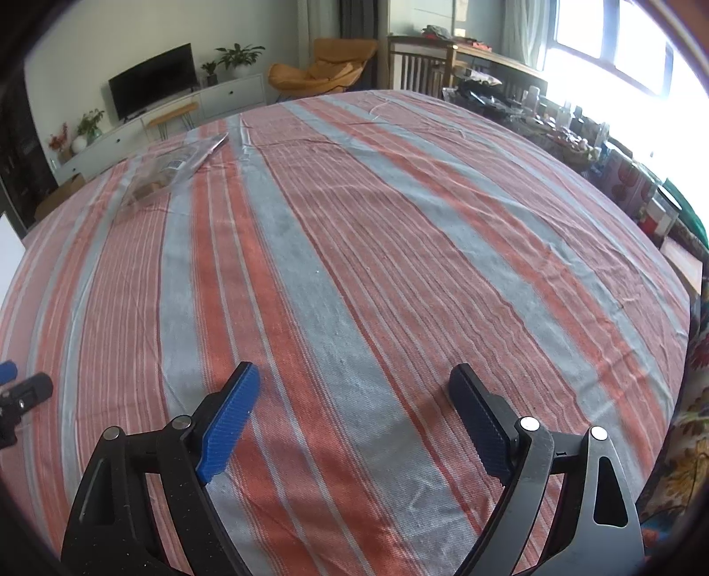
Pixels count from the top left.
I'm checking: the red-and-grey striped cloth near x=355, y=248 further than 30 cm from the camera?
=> No.
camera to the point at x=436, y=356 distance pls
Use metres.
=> About 0.121 m.
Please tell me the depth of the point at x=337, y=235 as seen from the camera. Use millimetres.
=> The camera is 174 mm from the point at x=337, y=235.
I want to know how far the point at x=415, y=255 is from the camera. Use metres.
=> Around 0.161 m.
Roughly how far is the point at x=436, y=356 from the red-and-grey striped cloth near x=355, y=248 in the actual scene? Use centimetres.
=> roughly 8.1 cm
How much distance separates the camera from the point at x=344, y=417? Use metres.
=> Somewhere near 0.105 m.
